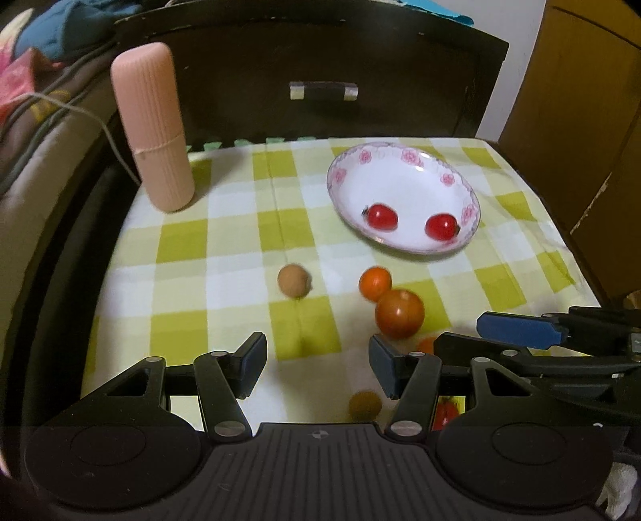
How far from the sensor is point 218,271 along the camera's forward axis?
0.910 feet

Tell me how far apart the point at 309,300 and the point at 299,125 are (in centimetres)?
27.0

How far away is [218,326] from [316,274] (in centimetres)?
10.4

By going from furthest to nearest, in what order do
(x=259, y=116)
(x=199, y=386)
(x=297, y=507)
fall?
1. (x=259, y=116)
2. (x=199, y=386)
3. (x=297, y=507)

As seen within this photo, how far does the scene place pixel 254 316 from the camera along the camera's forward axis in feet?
0.839

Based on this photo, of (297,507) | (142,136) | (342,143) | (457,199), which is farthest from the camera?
(342,143)

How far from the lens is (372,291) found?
10.22 inches

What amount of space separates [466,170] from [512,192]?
3.19 inches

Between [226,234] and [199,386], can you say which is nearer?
[199,386]

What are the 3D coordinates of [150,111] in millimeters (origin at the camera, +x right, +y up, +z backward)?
(-149, 141, -206)

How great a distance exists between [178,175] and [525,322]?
1.089 ft

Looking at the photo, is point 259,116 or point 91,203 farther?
point 259,116

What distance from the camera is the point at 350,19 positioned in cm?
27.1

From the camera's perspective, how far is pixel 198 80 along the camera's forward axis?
0.311 meters

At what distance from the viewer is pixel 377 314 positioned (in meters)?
0.242

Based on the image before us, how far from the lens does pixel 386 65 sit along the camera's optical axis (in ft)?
1.083

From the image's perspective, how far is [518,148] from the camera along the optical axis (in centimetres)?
78.8

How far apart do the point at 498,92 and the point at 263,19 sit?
856 millimetres

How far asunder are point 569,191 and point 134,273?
98.4cm

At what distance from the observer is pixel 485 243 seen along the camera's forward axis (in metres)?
0.328

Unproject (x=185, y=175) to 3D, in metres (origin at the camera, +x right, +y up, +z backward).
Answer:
(-0.146, 0.104, -0.292)

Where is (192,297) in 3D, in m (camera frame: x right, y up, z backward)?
(-0.117, -0.024, -0.259)

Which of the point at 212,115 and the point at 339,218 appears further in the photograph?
the point at 212,115
